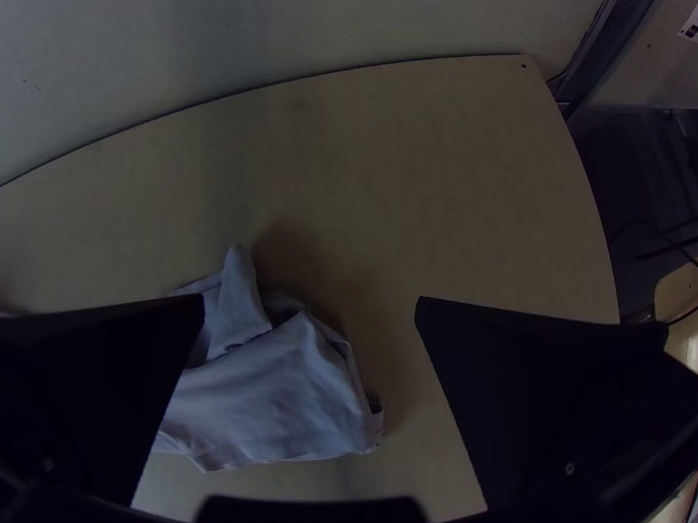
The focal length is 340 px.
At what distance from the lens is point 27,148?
0.332 meters

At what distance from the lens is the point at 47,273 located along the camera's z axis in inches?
12.92

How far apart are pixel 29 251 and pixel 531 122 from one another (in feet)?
2.303

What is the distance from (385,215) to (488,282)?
0.387 feet

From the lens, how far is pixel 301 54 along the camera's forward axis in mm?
323

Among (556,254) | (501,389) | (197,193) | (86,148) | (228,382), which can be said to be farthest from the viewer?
(86,148)

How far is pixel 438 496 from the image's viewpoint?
273 mm

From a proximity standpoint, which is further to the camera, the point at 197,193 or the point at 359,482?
the point at 197,193

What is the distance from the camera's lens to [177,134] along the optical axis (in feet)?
1.136

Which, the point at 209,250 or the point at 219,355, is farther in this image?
the point at 209,250

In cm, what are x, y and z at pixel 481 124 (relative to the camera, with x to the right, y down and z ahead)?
(14.8, -14.3, 32.6)

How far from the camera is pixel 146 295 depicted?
317 millimetres

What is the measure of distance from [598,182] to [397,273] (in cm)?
61.1

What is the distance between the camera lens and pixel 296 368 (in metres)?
0.267

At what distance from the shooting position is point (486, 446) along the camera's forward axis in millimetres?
74

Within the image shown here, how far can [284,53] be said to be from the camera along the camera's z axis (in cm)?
31.7

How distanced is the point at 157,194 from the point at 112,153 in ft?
0.372

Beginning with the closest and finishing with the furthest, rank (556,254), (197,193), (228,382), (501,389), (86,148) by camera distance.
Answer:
(501,389) → (228,382) → (556,254) → (197,193) → (86,148)

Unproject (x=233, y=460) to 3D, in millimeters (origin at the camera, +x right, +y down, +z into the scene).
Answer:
(-107, 204, 283)

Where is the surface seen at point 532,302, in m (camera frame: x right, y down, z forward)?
(0.181, 0.045, 0.297)

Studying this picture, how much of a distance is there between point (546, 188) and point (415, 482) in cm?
32.3

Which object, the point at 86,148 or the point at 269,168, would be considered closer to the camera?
the point at 269,168

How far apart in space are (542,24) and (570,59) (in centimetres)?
11.4
